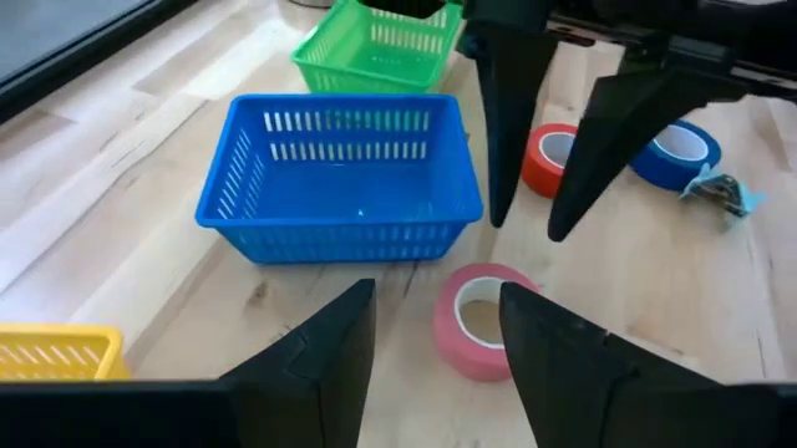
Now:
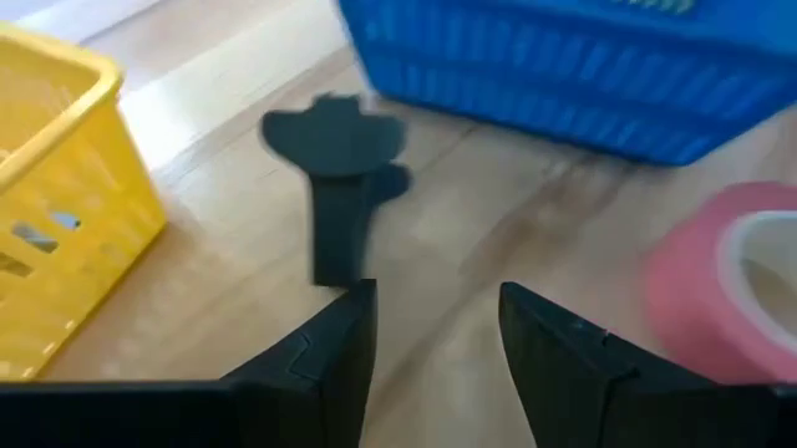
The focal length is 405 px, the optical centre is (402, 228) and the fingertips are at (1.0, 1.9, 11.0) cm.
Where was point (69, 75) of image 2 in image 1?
[85, 341]
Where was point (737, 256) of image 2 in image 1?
[458, 307]
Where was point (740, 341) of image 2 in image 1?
[471, 357]
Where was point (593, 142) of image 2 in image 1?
[390, 258]
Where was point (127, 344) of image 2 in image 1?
out of view
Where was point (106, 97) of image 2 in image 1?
[118, 351]
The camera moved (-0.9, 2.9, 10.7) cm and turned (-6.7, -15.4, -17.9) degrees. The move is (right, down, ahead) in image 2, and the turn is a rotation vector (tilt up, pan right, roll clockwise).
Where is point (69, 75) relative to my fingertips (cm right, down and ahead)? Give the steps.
In image 1: (85, 341)
Lens distortion: small
Without the rotation = (85, 341) rotated by (6.7, 15.4, 17.9) degrees = (226, 208)
Shift in x = 226 − 69 = 157 px
Pixels from centre = 226 − 402 = -176 px
Depth = (focal length × move right − pixels from centre × move ahead) ÷ shift = (405 × (-0.9) − (-176) × 10.7) ÷ 157 = (-364.5 − (-1883.2)) ÷ 157 = 1518.7 ÷ 157 = 9.7 cm
Right of the camera = (x − centre x) × depth ÷ focal length = (69 − 402) × 9.7 ÷ 405 = -8.0 cm
Down from the camera = (y − centre y) × depth ÷ focal length = (75 − 228) × 9.7 ÷ 405 = -3.7 cm
Offset = (right, down, depth) − fingertips = (-8.0, -3.7, 9.7) − (1.0, 1.9, 11.0) = (-9.0, -5.6, -1.3) cm
Between the fingers? no
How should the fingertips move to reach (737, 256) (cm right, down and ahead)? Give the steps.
In image 1: (458, 307)
Lens distortion: small
Without the rotation = (458, 307) rotated by (6.7, 15.4, 17.9) degrees = (550, 294)
Shift in x = 550 − 737 = -187 px
Pixels from centre = 550 − 402 = 148 px
Depth = (focal length × move right − pixels from centre × move ahead) ÷ shift = (405 × (-0.9) − 148 × 10.7) ÷ (-187) = (-364.5 − 1583.6) ÷ (-187) = -1948.1 ÷ (-187) = 10.4 cm
Right of the camera ≈ 8.8 cm
Down from the camera ≈ 0.7 cm
Offset = (right, down, depth) − fingertips = (8.8, 0.7, 10.4) − (1.0, 1.9, 11.0) = (7.8, -1.2, -0.6) cm
Between the fingers? no
